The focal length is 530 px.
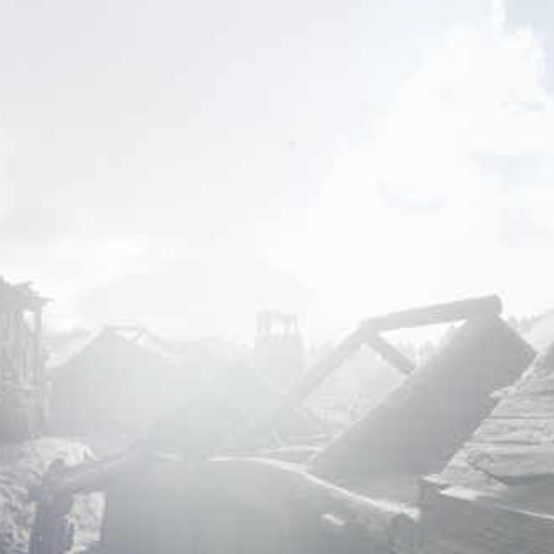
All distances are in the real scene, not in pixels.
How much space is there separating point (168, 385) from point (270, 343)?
8.68m

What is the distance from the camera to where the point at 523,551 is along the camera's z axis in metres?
4.62

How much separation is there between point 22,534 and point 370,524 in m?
19.3

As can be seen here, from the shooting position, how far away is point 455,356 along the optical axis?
10064 millimetres

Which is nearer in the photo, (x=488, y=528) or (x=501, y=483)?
(x=488, y=528)

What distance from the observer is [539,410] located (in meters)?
6.16

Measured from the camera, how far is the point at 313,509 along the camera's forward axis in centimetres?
755

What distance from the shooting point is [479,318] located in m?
10.6

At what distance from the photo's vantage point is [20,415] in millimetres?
24635

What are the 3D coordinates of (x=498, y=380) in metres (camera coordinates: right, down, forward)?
(4.56, 2.10, 10.71)

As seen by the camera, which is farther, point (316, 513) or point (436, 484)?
point (316, 513)

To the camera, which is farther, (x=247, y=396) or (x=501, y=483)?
(x=247, y=396)

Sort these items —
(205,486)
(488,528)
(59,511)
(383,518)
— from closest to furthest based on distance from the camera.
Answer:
(488,528)
(383,518)
(205,486)
(59,511)

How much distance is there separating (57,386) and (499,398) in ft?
145

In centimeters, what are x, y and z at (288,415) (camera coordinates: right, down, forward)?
(59, 539, 2151)

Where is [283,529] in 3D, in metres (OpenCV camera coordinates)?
(0.15, 3.70, 8.18)

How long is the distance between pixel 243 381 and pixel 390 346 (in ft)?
31.2

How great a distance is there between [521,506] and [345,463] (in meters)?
4.13

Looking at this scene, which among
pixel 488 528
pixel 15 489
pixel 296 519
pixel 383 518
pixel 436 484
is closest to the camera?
pixel 488 528

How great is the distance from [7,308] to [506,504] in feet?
121

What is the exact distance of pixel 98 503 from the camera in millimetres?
26854

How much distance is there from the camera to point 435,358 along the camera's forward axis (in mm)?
9984

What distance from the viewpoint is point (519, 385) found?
22.8 ft
